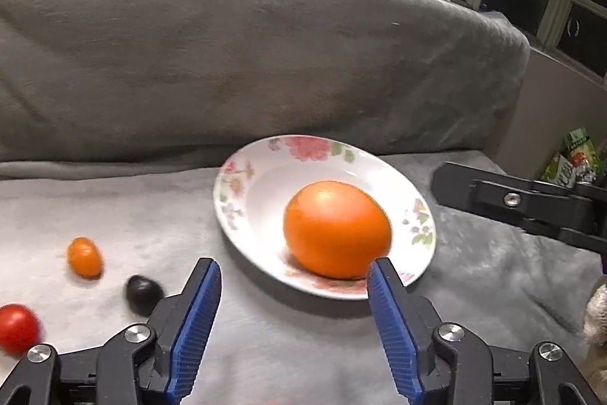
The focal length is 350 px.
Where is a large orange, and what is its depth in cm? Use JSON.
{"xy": [336, 228], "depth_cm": 21.3}
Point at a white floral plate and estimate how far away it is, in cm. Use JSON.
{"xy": [256, 190], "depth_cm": 29.0}
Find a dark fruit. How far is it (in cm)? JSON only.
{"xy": [142, 293], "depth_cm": 18.7}
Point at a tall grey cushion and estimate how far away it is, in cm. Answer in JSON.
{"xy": [165, 46], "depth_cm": 23.4}
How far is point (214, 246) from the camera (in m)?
0.252
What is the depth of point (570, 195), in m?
0.083
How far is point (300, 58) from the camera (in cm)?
28.6
